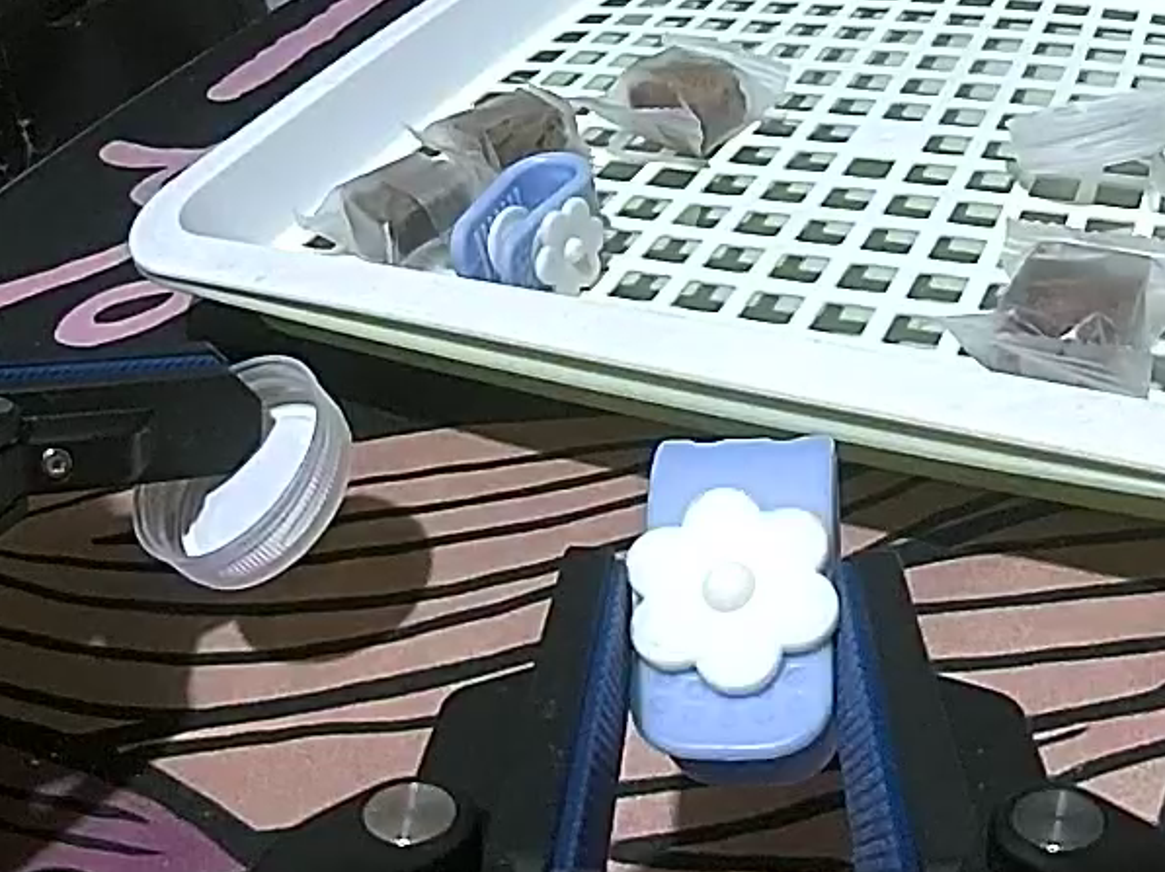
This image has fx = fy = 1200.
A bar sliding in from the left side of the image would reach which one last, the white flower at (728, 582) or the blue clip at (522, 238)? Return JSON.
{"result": "the white flower"}
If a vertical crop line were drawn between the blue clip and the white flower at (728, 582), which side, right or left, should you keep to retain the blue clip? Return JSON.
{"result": "left"}
